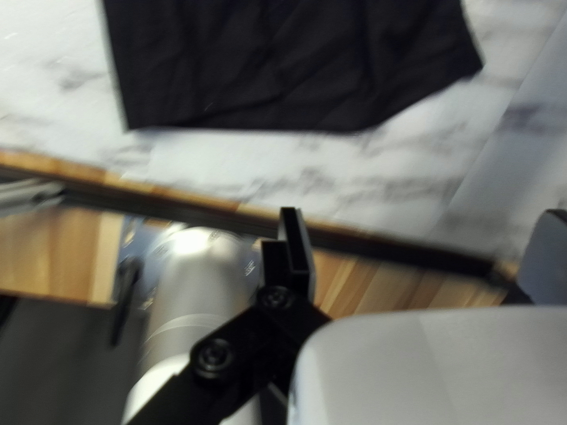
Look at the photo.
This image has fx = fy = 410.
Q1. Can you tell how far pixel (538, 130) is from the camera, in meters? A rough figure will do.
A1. approximately 0.42 m

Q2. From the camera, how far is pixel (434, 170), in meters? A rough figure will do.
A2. approximately 0.43 m

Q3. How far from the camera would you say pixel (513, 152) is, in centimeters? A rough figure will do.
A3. approximately 43 cm

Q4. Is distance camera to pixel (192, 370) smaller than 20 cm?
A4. yes

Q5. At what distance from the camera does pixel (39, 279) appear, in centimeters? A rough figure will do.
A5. approximately 43 cm

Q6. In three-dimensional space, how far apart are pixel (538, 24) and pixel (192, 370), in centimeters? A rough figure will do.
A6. approximately 41 cm

